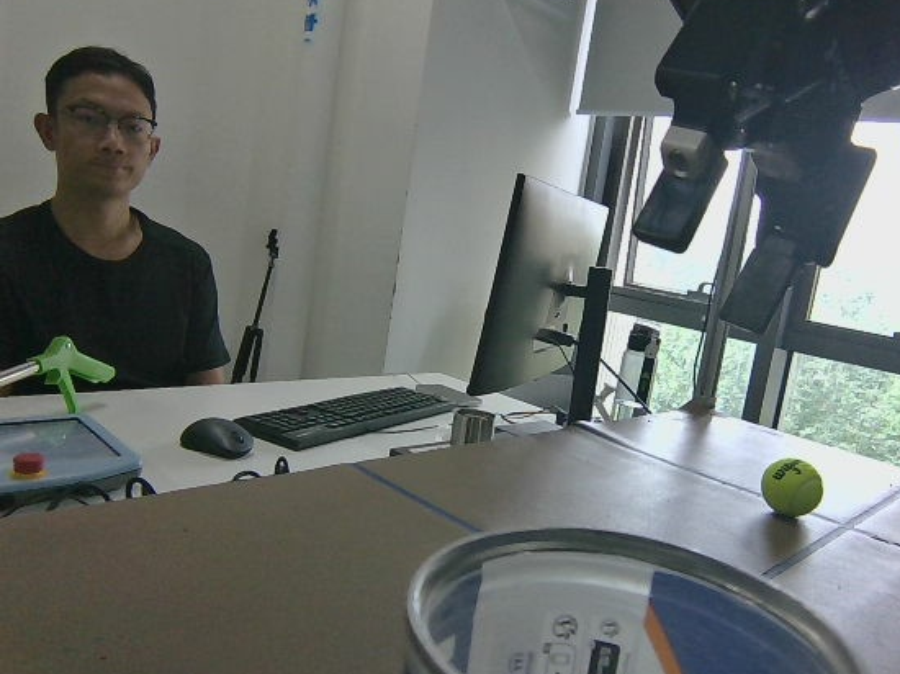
The distance from the camera to the ball @ (791,485) is 0.846 m.
A grasp on the ball @ (791,485) requires a jaw opening of about 0.065 m.
